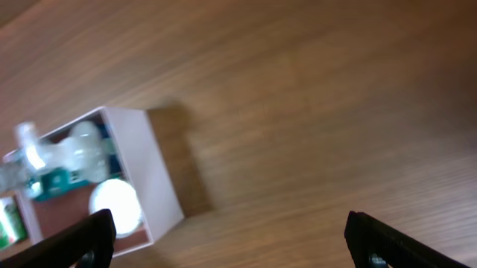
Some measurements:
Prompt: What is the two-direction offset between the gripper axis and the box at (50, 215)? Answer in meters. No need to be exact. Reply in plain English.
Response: The sideways and vertical offset from the gripper's axis to the box at (50, 215) is 0.29m left and 0.20m down.

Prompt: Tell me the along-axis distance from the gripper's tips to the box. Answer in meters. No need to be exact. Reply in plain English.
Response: Along the tool axis, the box sits beyond the tool tip by 0.22m.

